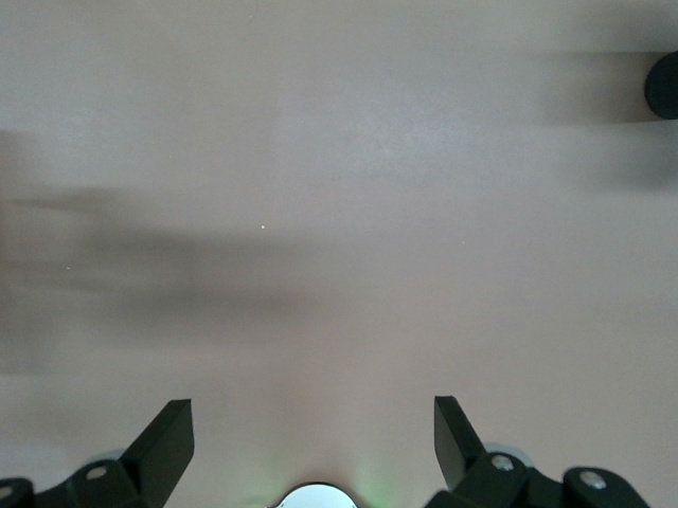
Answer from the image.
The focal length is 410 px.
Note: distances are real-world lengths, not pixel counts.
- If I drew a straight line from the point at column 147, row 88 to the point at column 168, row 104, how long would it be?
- My estimate is 3.7 centimeters.
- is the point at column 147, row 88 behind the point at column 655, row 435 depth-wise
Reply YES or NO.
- NO.
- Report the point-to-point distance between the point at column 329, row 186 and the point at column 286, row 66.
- Roughly 18.5 centimeters in a straight line.
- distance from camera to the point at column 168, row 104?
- Somewhere near 60.0 centimeters.
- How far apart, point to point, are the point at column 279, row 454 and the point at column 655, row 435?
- About 65.5 centimeters.
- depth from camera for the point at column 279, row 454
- That's 70.7 centimeters.
